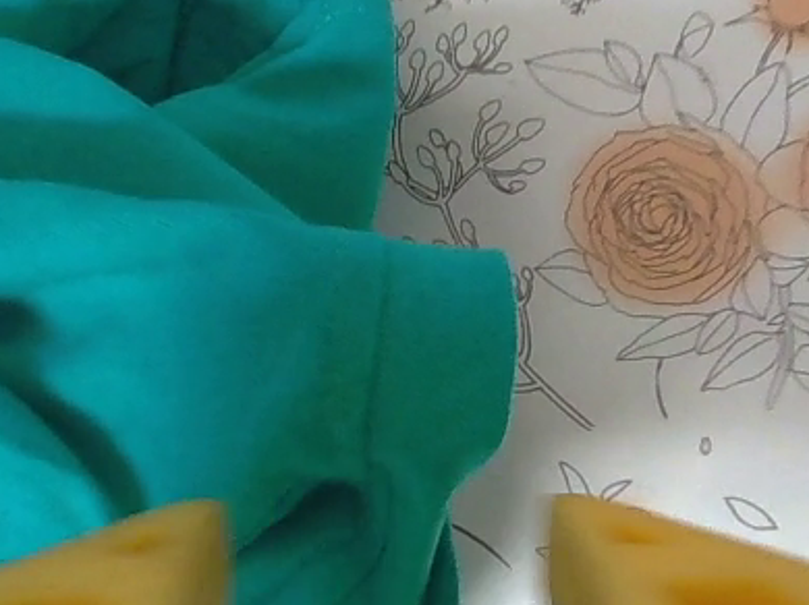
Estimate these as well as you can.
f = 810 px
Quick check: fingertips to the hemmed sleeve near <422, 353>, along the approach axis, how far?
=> Around 3 centimeters
